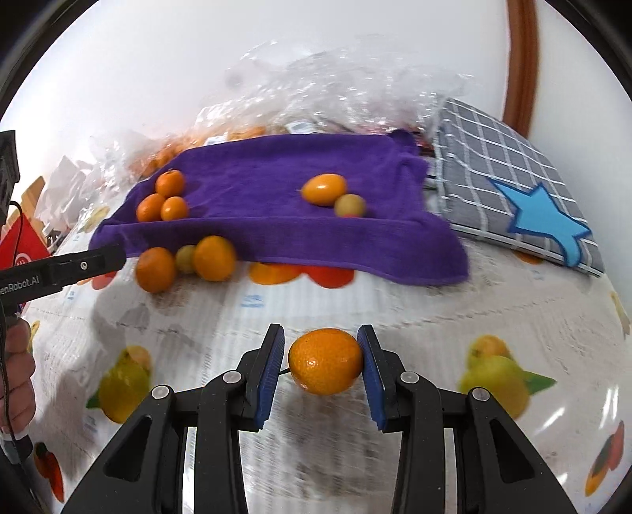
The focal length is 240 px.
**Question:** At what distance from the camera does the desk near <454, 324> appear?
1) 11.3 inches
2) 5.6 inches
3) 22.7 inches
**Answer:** 2) 5.6 inches

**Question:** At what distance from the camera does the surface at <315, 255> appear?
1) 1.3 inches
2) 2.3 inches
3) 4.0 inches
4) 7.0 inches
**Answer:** 4) 7.0 inches

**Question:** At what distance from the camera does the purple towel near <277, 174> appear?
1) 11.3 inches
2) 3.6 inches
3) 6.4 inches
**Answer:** 1) 11.3 inches

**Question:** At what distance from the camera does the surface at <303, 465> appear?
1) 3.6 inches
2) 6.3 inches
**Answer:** 1) 3.6 inches

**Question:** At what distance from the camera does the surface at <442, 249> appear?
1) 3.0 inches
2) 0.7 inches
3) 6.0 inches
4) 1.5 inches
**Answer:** 3) 6.0 inches

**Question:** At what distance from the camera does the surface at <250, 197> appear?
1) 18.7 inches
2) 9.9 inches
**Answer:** 2) 9.9 inches

